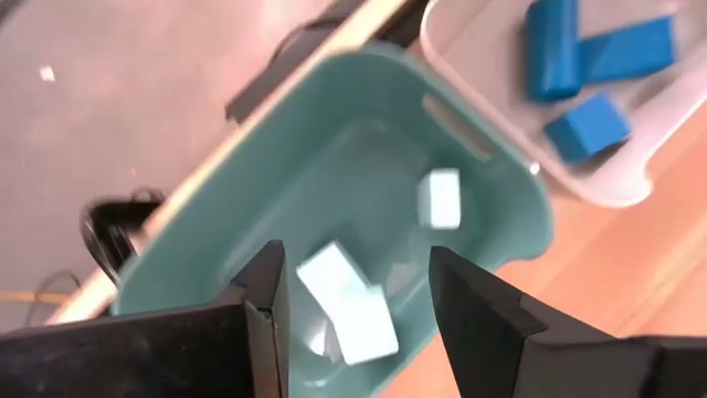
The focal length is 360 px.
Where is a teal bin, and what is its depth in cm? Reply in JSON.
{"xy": [313, 186], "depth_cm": 25.3}
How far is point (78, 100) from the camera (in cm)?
119.5
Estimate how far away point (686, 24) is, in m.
0.240
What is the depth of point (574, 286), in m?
0.242
